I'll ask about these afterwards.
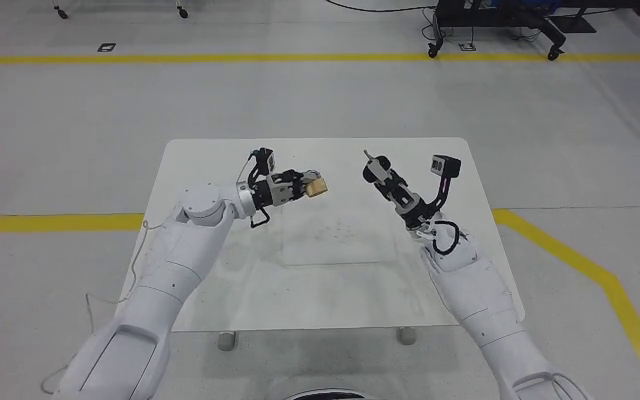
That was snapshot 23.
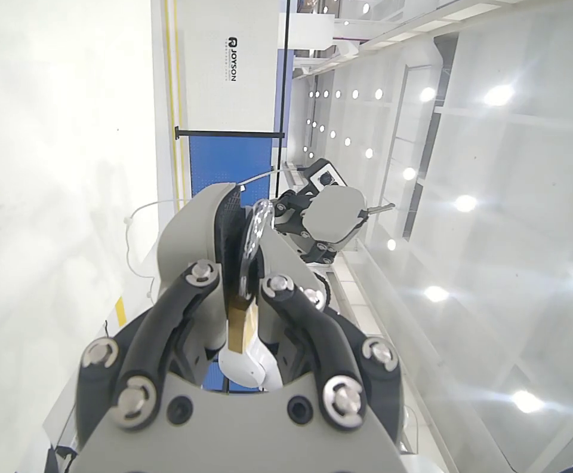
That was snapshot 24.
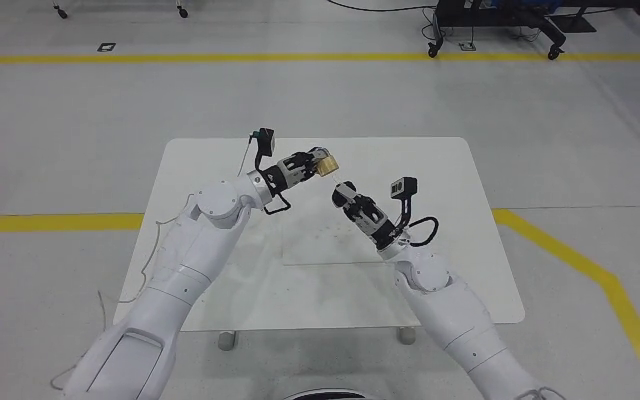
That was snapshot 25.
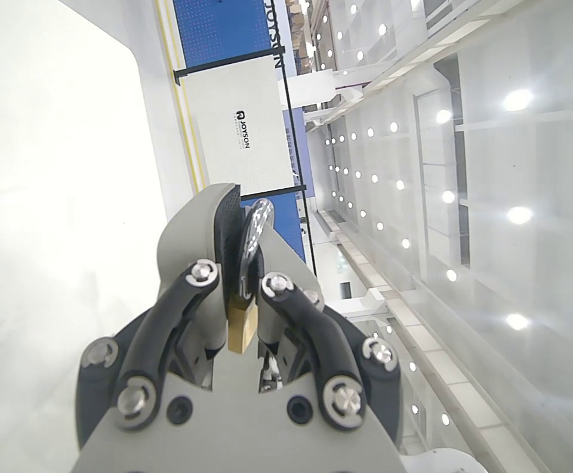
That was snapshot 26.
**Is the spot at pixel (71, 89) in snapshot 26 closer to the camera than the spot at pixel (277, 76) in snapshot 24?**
yes

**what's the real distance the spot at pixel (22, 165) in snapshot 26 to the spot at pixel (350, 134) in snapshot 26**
about 7.80 m

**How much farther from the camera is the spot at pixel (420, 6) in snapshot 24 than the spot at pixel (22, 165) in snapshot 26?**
4.99 m

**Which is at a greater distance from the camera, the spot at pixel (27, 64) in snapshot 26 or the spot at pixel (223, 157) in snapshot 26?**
the spot at pixel (223, 157) in snapshot 26

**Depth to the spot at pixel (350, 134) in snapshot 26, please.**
about 7.37 m

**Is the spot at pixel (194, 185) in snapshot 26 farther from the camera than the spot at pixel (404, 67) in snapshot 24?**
no

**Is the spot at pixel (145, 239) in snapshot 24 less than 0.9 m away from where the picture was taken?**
yes

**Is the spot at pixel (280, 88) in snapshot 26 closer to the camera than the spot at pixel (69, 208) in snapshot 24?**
no

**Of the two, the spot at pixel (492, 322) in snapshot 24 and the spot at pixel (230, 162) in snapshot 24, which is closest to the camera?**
the spot at pixel (230, 162) in snapshot 24

